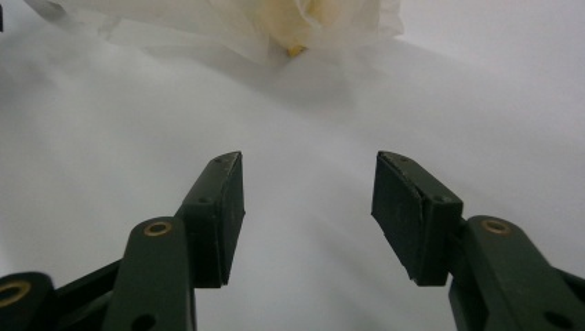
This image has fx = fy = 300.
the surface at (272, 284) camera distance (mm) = 145
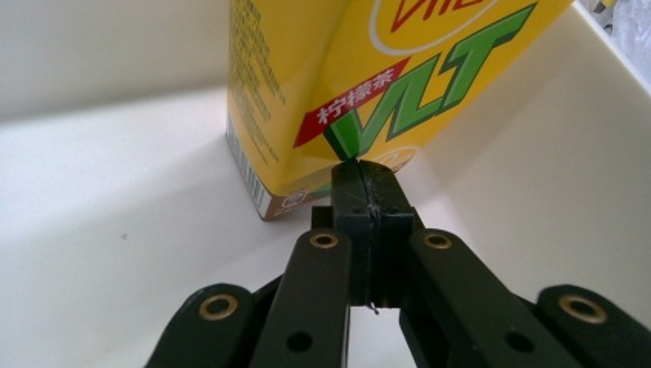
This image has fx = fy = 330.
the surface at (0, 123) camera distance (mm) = 112
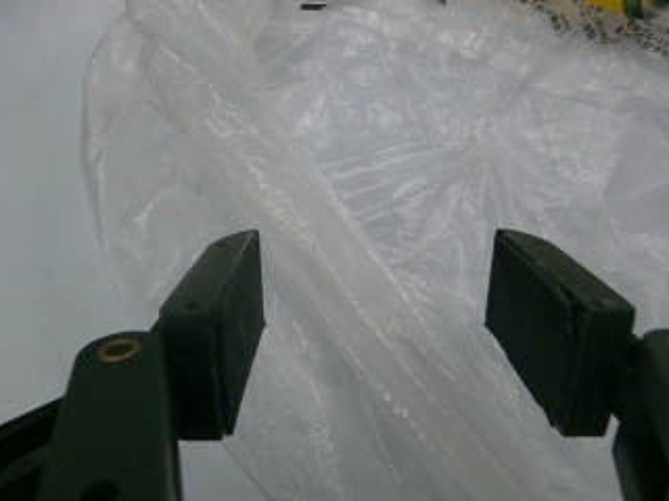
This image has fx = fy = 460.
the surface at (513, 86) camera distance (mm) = 176
